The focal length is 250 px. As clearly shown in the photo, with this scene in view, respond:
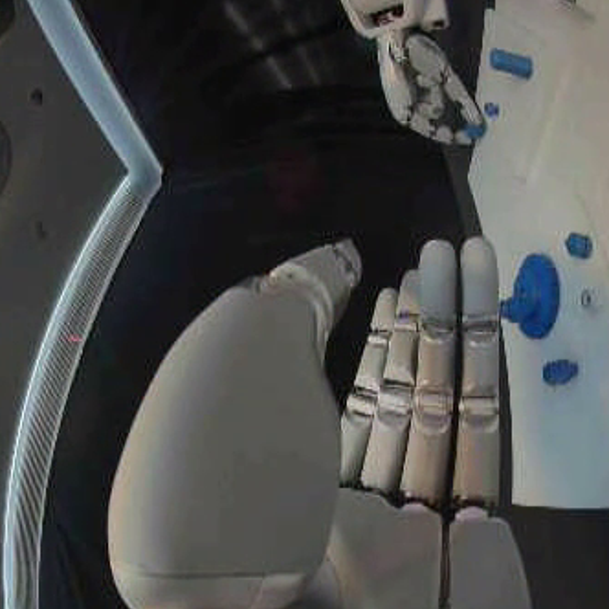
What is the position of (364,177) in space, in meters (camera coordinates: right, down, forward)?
(0.233, -0.411, 0.951)

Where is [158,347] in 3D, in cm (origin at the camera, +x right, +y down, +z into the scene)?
(-53.5, 11.4, 82.9)

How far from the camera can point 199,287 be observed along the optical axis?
2.958 feet

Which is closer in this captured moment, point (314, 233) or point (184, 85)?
point (314, 233)

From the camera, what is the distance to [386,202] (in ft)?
2.827

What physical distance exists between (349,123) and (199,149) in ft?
2.923

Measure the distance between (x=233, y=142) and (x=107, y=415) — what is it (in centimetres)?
128.0

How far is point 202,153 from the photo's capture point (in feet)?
4.575

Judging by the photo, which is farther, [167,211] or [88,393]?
[167,211]

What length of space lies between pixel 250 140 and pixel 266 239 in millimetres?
683

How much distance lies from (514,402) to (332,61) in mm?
1340

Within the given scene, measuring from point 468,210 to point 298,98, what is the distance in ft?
3.727

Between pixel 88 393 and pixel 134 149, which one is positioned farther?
pixel 134 149

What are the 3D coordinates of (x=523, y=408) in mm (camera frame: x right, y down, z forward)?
(213, 74, 178)

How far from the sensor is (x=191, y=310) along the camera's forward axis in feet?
2.818

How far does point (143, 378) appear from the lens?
788mm

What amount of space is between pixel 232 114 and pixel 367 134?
74.3cm

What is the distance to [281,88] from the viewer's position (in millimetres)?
1154

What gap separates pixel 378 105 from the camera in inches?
43.51

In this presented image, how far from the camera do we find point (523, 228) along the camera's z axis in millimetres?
196

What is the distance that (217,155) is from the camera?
1321 millimetres
